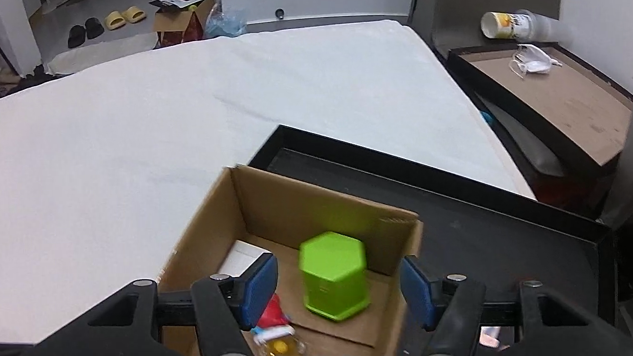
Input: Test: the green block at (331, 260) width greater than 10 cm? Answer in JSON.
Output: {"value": false}
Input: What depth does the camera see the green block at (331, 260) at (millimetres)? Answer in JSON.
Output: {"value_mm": 264}
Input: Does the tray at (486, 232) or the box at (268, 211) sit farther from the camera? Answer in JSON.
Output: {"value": "tray"}
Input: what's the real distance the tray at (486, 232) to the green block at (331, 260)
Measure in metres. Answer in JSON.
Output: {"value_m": 0.191}
